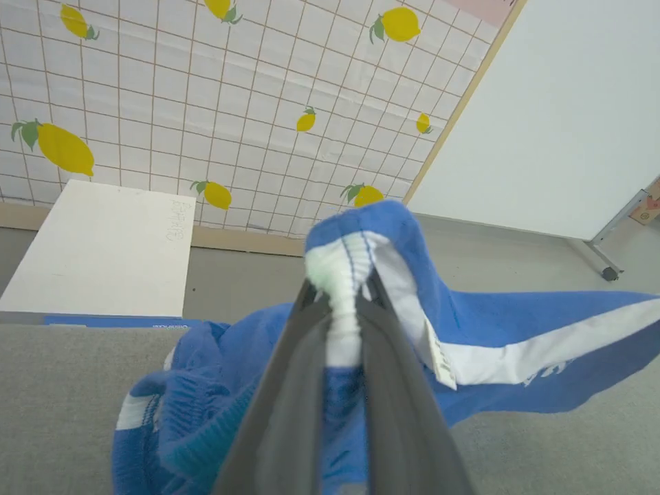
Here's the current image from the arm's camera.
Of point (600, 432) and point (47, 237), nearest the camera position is point (600, 432).
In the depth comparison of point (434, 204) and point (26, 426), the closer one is point (26, 426).
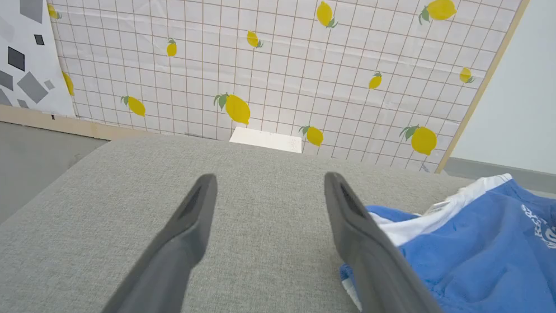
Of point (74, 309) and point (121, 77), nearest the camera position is point (74, 309).
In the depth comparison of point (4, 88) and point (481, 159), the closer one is point (4, 88).
